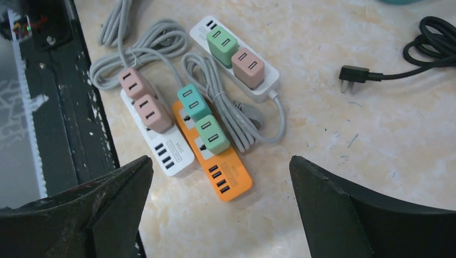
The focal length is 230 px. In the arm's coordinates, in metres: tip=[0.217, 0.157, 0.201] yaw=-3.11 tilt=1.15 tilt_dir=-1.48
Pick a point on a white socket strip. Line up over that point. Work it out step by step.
White socket strip: pixel (201, 29)
Going straight down, the gripper lands at: (237, 179)
Offset right in the picture ≈ -0.055 m
Offset up in the picture ≈ 0.231 m
Picture right, in the arm's axes = (cos(yaw), sin(yaw)) = (cos(-3.11), sin(-3.11)) = (-1.000, -0.032)
Picture up, in the arm's axes = (-sin(yaw), cos(yaw)) = (0.032, -1.000)
Move = offset right × picture right + offset up × picture up = -0.055 × (-1.000, -0.032) + 0.231 × (0.032, -1.000) = (0.062, -0.229) m
Goal = tip + move = (0.217, 0.157) + (0.062, -0.229) = (0.279, -0.072) m
Length of the move = √(0.062² + (-0.229)²) = 0.237 m
Lined up before moving (within 0.02 m)? 0.237 ≥ 0.02, so no
